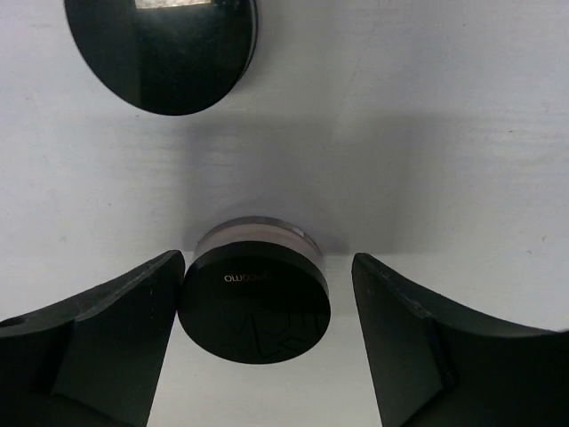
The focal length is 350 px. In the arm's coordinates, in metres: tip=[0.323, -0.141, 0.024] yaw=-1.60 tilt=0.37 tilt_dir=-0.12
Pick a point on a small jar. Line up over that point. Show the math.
Small jar: pixel (256, 300)
Spot straight below the gripper: (268, 258)
Error right in the picture ≈ -0.004 m
Error up in the picture ≈ -0.005 m
Picture right, in the arm's axes = (cos(yaw), sin(yaw)) = (cos(-1.60), sin(-1.60)) = (-0.029, -1.000)
Picture up, in the arm's axes = (-sin(yaw), cos(yaw)) = (1.000, -0.029)
Move = error right · picture right + error up · picture up = -0.004 · (-0.029, -1.000) + (-0.005) · (1.000, -0.029) = (-0.005, 0.004) m
Target = tip + move = (0.323, -0.141) + (-0.005, 0.004) = (0.318, -0.137) m
Distance to move = √((-0.005)² + 0.004²) = 0.006 m
Lined up to begin with (within 0.02 m)? 0.006 < 0.02, so yes
